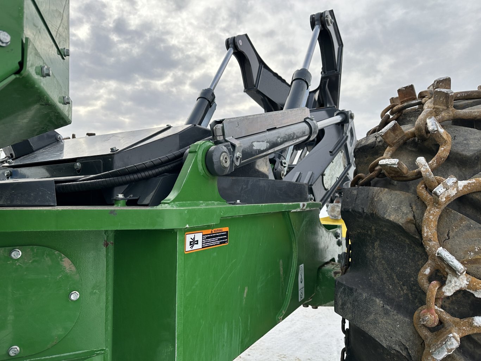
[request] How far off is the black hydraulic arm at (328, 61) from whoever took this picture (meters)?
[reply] 3.68 meters
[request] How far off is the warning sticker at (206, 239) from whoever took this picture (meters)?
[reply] 1.71 meters
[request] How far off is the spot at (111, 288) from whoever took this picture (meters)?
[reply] 1.66 meters
